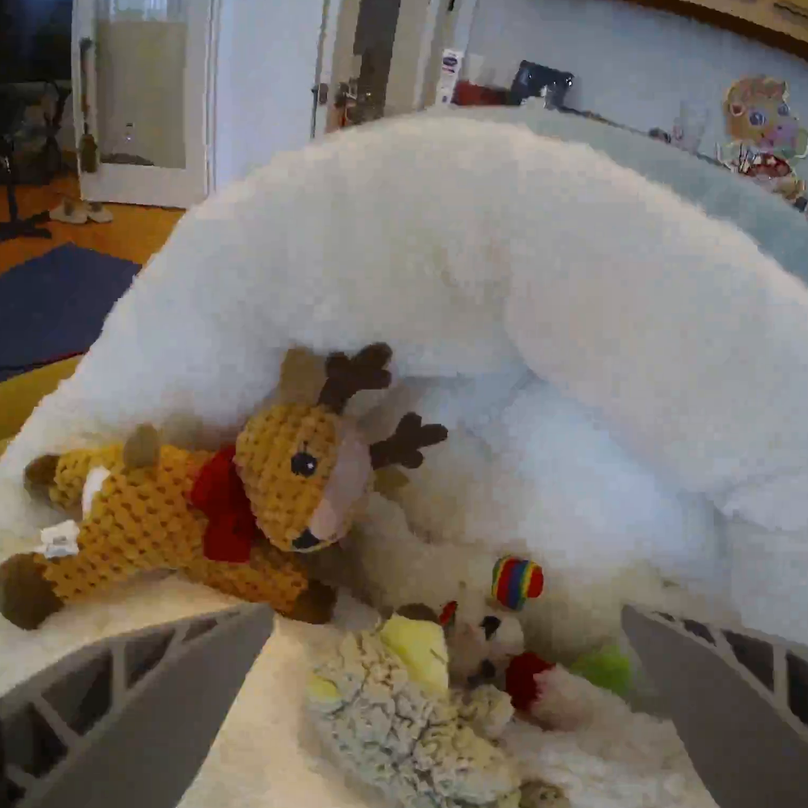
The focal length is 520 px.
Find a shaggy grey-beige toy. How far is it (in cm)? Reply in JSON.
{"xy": [425, 752], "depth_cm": 18.0}
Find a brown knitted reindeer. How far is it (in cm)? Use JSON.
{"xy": [191, 521], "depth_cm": 22.3}
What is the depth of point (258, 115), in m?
2.800
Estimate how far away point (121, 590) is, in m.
0.219
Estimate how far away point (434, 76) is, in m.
1.692
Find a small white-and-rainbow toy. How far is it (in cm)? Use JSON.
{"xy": [513, 582], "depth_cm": 30.8}
